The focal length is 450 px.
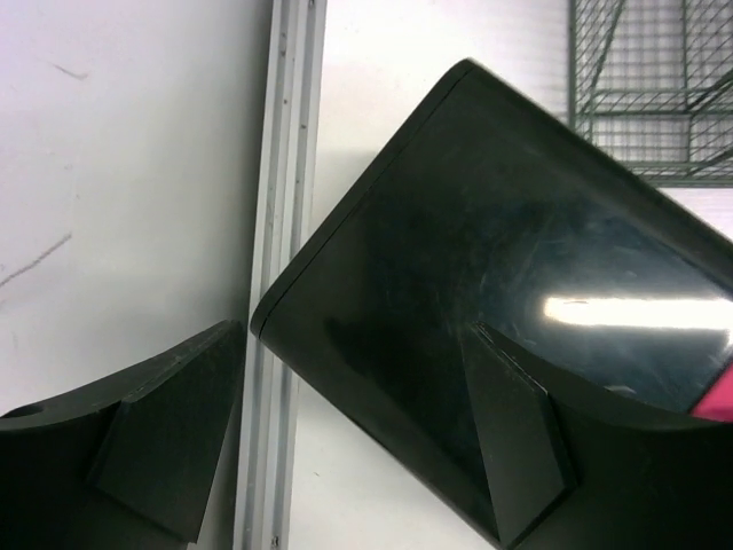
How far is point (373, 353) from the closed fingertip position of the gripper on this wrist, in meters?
0.070

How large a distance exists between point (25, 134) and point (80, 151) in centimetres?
4.2

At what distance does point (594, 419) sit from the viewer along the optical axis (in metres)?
0.066

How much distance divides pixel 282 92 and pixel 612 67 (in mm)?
320

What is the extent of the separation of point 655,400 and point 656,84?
315 mm

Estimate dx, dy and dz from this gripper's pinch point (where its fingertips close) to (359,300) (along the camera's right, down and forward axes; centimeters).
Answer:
(0.1, -0.7, 6.8)

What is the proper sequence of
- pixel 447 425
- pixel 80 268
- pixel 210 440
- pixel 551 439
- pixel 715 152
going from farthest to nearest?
pixel 715 152 > pixel 80 268 > pixel 447 425 > pixel 210 440 > pixel 551 439

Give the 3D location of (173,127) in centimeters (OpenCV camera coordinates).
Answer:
(-18.0, -14.1, 40.7)

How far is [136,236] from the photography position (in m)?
0.365

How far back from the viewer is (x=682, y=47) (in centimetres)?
38.3

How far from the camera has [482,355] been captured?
126 millimetres

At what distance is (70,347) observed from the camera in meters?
0.303

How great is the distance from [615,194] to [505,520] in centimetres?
16.6

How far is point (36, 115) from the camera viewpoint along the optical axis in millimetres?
270

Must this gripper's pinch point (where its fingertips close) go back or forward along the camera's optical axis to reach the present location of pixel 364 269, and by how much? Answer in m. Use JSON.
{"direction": "forward", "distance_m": 0.068}

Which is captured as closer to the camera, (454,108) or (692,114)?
(454,108)

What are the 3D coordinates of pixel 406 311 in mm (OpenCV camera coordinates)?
(17, 14, 215)

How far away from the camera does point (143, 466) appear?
85 mm

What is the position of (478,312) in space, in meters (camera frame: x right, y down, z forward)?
(0.051, 0.015, 0.212)

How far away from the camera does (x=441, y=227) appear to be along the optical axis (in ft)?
0.705

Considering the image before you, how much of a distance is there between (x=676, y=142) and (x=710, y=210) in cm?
6.4

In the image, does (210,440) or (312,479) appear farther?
(312,479)

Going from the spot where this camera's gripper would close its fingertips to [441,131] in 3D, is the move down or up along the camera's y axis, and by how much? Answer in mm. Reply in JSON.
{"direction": "up", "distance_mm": 89}

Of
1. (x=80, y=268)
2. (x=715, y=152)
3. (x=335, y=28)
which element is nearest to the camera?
(x=80, y=268)

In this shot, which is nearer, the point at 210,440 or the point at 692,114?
the point at 210,440

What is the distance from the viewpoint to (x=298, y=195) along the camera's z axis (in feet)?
1.450

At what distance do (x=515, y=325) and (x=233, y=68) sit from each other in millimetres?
452
